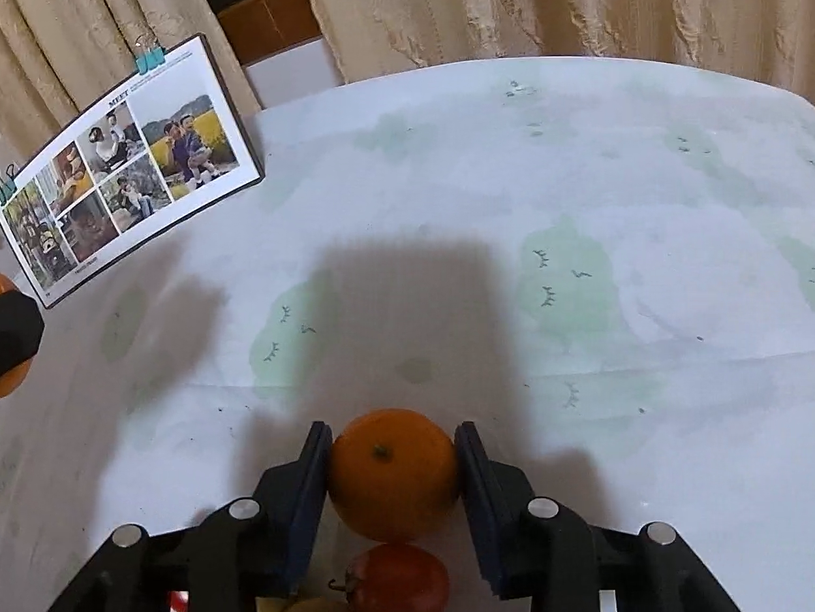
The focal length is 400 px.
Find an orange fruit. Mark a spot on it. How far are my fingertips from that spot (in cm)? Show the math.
Where the fingertips would meet: at (392, 443), depth ~ 12.9 cm
Orange fruit: at (392, 460), depth ~ 10.0 cm
Ahead = object depth - fingertip depth = 10.0 - 12.9 = -2.9 cm
Right of the fingertips ~ 0.0 cm
Down from the fingertips ~ -0.4 cm
Straight-line distance = sqrt(ahead**2 + right**2 + down**2) = sqrt((-2.9)**2 + 0.0**2 + (-0.4)**2) = 2.9 cm
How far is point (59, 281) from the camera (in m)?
0.312
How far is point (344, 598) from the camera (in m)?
0.108
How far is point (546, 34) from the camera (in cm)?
44.0
